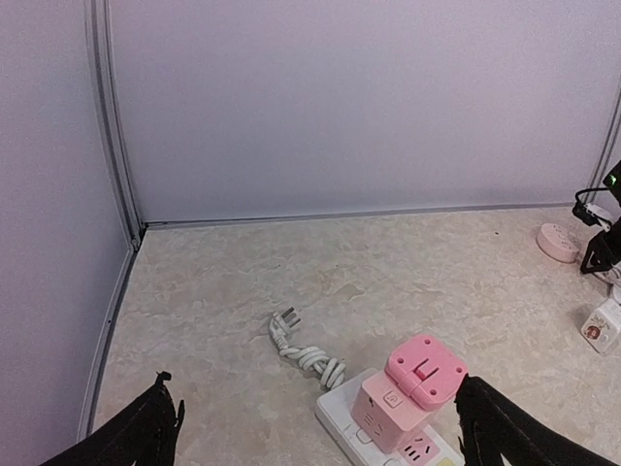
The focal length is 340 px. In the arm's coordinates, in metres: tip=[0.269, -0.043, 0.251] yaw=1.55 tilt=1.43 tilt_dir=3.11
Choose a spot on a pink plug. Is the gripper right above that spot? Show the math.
Pink plug: at (421, 378)
Spot straight below the gripper: below the picture
Error right in the picture ≈ 0.098 m
Error up in the picture ≈ 0.095 m
Picture right, in the arm's axes = (cos(yaw), sin(yaw)) = (cos(1.55), sin(1.55)) = (0.021, 1.000)
Picture up, in the arm's axes = (-sin(yaw), cos(yaw)) = (-1.000, 0.021)
Move = error right × picture right + error up × picture up = 0.098 × (0.021, 1.000) + 0.095 × (-1.000, 0.021) = (-0.093, 0.100) m
Target = tip + move = (0.269, -0.043) + (-0.093, 0.100) = (0.176, 0.057) m
Length of the move = √((-0.093)² + 0.100²) = 0.137 m
Lined up (within 0.02 m)? 0.137 ≥ 0.02, so no
